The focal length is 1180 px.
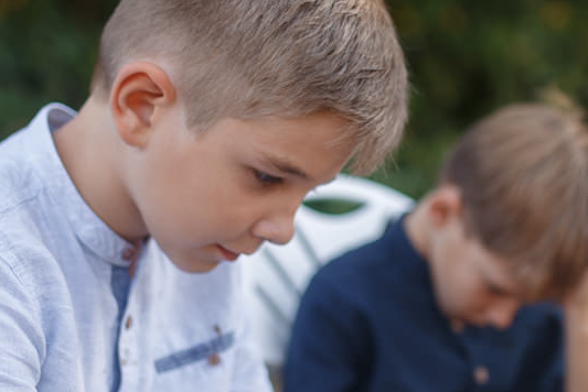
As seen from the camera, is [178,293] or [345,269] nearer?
[178,293]

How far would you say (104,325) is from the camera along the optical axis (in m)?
1.22

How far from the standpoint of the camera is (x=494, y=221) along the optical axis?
1875 mm

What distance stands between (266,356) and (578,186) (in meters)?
0.59

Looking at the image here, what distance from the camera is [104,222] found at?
3.98 ft

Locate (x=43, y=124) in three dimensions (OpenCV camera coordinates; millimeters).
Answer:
(-259, -72, 1265)

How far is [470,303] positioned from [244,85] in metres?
0.88

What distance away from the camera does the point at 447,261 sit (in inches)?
75.7

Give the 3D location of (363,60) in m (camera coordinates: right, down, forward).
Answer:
(0.07, -0.13, 1.17)

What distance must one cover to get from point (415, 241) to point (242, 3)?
36.6 inches

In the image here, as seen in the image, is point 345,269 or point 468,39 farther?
point 468,39

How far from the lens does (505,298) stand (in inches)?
74.1

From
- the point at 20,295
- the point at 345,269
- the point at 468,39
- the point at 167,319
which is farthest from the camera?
the point at 468,39

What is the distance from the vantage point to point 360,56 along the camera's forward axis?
1.17 metres

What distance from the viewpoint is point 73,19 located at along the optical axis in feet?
18.8

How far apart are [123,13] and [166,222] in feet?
0.74

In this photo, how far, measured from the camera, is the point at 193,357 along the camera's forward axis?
1364 mm

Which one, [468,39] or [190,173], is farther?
[468,39]

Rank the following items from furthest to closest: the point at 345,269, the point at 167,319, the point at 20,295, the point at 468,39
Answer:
the point at 468,39 > the point at 345,269 > the point at 167,319 > the point at 20,295

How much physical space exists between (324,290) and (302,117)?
0.79 metres

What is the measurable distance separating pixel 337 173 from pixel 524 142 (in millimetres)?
809

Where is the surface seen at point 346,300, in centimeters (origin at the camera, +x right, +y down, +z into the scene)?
(8, 17, 188)

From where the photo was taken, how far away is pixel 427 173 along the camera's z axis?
5396 millimetres
